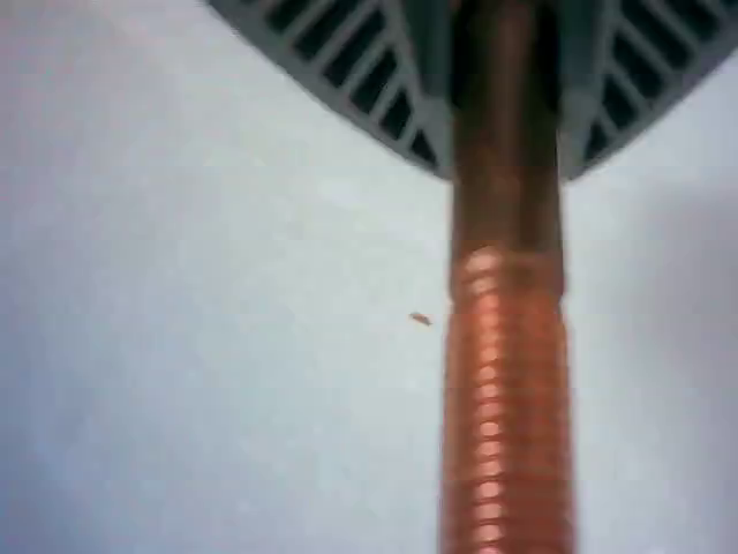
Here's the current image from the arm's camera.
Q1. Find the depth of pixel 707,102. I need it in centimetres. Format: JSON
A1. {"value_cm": 14.6}

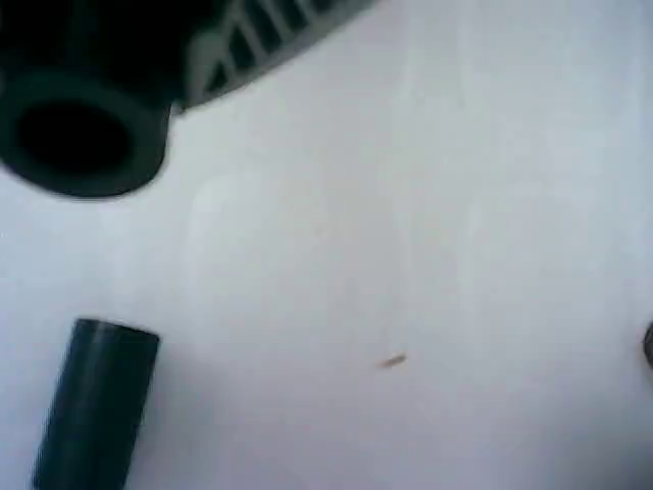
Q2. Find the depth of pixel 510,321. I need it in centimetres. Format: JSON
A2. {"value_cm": 22.9}

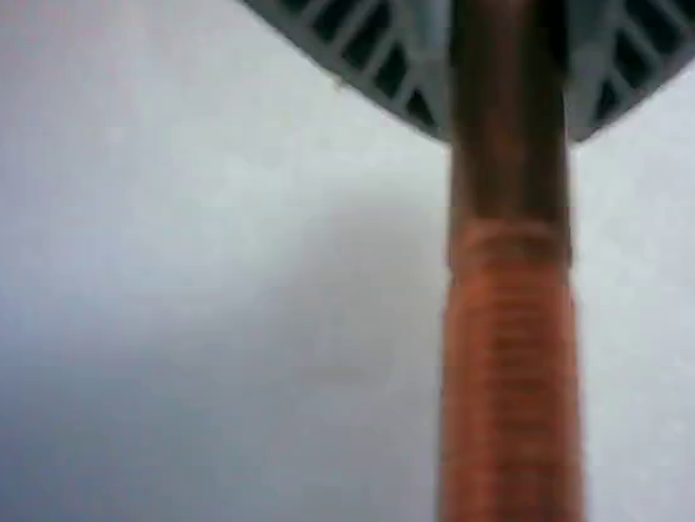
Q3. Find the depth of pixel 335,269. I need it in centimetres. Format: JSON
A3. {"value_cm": 17.6}

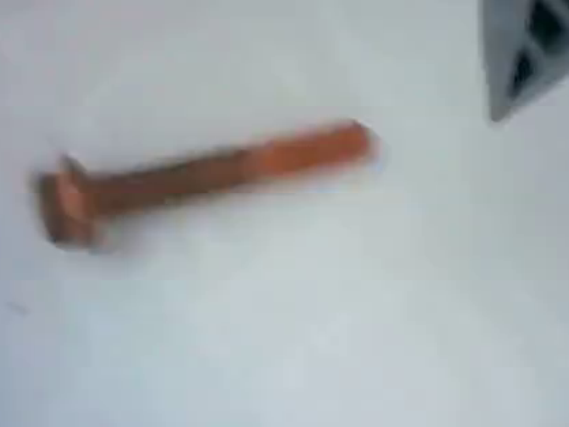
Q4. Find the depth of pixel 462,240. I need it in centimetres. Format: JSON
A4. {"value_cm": 28.5}

